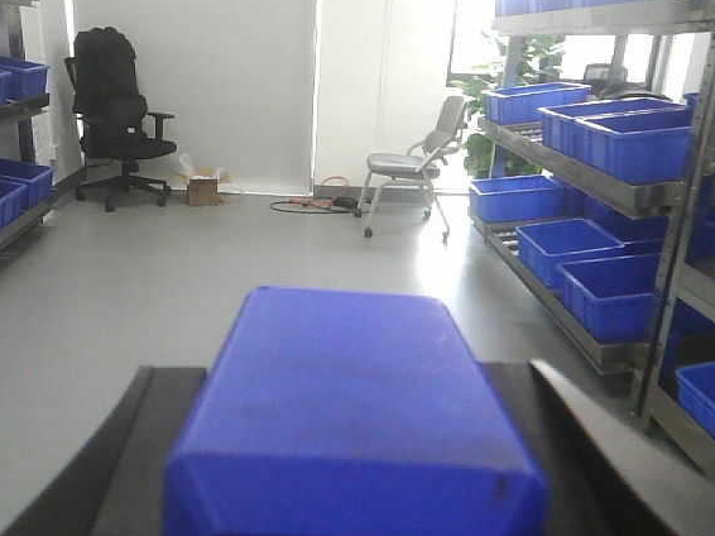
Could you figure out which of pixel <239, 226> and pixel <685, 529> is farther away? Pixel <239, 226>
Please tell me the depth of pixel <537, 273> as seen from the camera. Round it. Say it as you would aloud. Two hundred fifty-seven centimetres
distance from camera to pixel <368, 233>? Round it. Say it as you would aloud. Three hundred sixty-nine centimetres
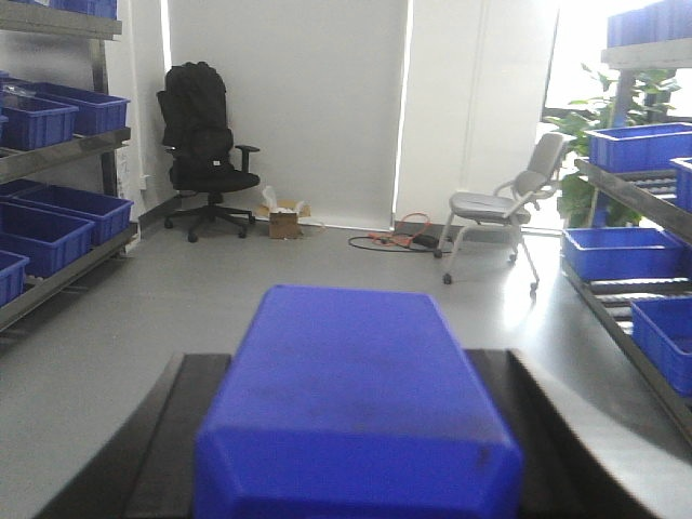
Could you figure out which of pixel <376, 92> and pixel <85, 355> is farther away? Pixel <376, 92>
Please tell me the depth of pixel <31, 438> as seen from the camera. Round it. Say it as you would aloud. One hundred sixty-four centimetres
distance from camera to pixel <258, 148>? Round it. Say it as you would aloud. Three hundred eighty-one centimetres
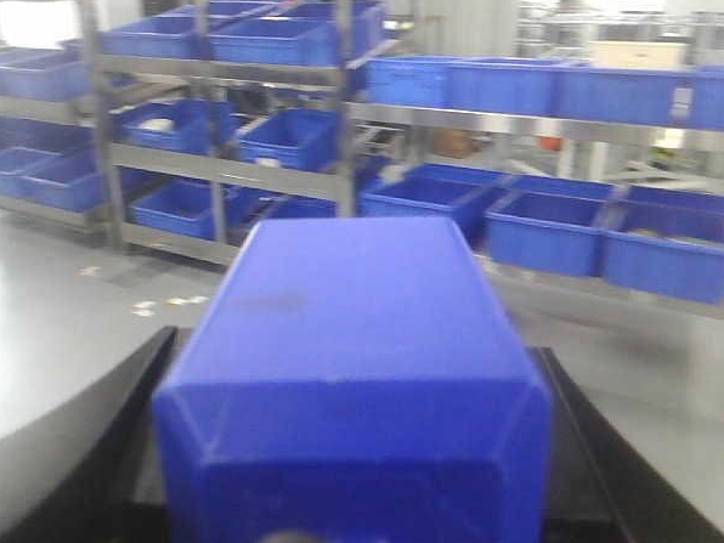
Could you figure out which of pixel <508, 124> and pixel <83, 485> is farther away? Pixel <508, 124>
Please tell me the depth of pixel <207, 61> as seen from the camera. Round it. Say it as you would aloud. Two hundred forty-six centimetres
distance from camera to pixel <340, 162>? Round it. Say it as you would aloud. Two hundred twenty-nine centimetres
